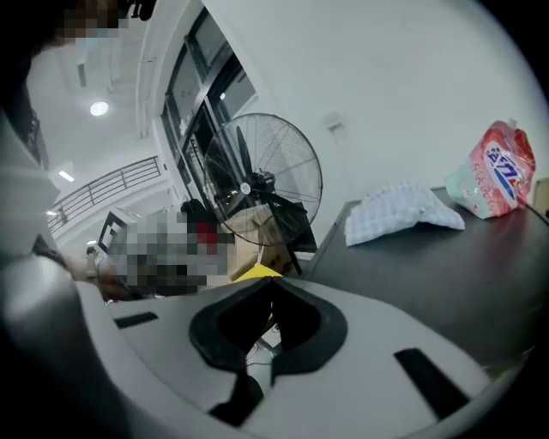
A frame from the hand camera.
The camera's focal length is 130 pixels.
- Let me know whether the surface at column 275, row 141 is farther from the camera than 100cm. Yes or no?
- No
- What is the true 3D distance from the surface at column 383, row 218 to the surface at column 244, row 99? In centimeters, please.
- 178.7cm
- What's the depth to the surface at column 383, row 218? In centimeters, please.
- 21.3cm
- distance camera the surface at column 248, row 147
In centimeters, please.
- 69.2cm
